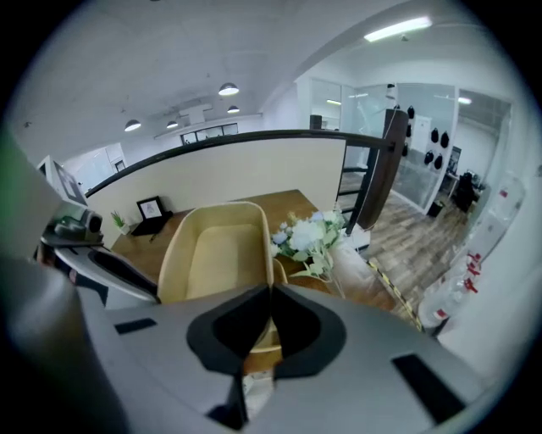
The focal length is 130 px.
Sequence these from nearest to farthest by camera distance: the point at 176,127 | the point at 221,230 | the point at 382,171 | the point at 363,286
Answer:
the point at 221,230
the point at 363,286
the point at 382,171
the point at 176,127

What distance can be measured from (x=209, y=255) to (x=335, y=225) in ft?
0.841

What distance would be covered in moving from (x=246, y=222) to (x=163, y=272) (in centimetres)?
12.5

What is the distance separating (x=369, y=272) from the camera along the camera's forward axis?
0.848ft

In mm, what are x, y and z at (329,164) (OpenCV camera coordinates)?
(287, -288, 594)

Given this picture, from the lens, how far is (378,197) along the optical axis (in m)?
0.930

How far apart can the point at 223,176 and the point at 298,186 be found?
1.186ft

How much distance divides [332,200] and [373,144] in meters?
0.496

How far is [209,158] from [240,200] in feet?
0.741

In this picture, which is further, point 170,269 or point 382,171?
point 382,171

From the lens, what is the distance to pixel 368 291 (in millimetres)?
224

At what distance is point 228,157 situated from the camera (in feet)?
1.570

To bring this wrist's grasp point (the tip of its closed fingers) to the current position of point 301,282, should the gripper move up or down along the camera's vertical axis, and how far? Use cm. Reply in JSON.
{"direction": "down", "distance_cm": 8.5}

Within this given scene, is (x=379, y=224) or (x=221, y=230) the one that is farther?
(x=379, y=224)

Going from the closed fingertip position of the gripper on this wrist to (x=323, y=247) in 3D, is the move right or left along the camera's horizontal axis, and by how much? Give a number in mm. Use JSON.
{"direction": "right", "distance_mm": 116}

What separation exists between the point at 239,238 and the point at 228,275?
52 millimetres

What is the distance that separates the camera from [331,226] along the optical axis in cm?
27.5

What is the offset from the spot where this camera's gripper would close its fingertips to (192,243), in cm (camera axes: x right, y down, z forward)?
(-10.2, -2.1, 4.9)

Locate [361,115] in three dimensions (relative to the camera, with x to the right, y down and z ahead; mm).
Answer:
(2226, -2641, 2301)

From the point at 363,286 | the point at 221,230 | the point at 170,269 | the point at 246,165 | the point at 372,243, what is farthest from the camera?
the point at 372,243

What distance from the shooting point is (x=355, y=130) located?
2649 mm

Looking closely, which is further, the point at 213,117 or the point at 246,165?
the point at 213,117

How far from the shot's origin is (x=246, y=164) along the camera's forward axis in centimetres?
51.3

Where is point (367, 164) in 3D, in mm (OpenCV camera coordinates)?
(680, -400, 760)

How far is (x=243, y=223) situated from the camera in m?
0.184

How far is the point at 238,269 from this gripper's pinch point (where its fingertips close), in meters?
0.056

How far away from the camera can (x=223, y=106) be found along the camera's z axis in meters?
4.114
